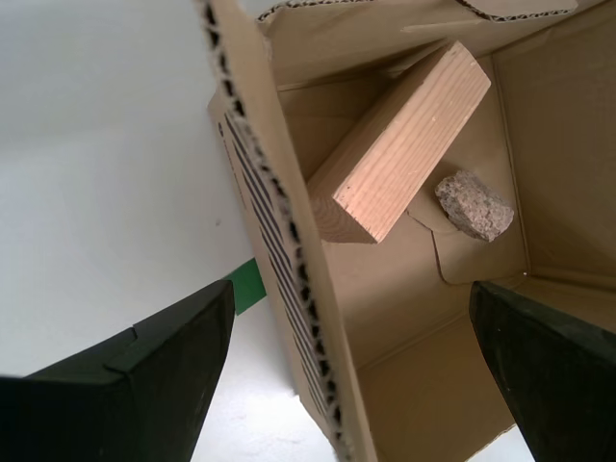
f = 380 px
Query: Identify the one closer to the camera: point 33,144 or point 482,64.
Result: point 33,144
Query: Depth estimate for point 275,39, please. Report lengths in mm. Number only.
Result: 169
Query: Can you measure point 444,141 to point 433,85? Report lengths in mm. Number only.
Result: 35
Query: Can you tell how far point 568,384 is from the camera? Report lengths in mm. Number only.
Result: 70
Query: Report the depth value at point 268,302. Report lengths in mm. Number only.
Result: 275
